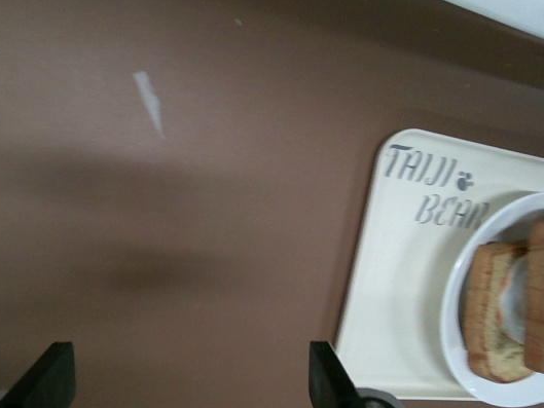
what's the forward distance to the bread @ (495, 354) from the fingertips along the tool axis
Roughly 21.6 centimeters ahead of the tips.
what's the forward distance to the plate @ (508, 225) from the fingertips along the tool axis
Roughly 22.8 centimeters ahead of the tips.
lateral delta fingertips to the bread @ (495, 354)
My estimate is 28.2 centimeters right.
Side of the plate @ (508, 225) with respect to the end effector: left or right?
Right, no doubt.
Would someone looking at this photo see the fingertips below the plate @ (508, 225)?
Yes.
